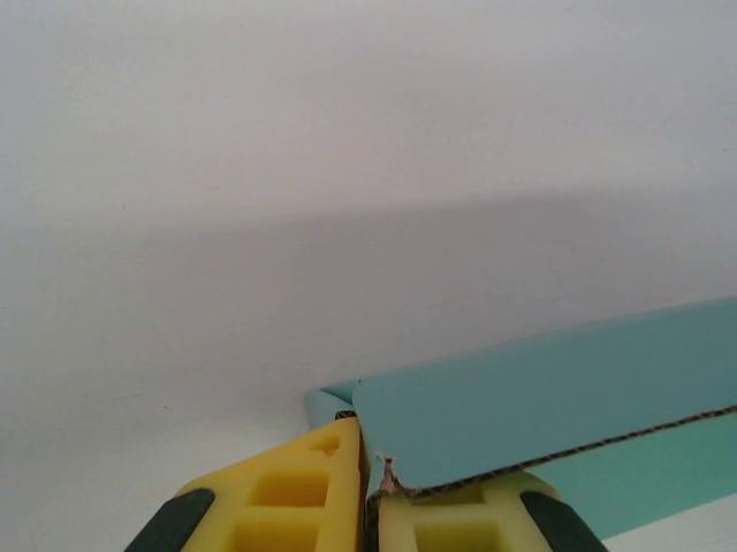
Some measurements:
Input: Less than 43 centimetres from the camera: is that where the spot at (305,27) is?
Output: yes
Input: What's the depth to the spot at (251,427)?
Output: approximately 18.2 centimetres
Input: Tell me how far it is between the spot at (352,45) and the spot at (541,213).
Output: approximately 13.2 centimetres
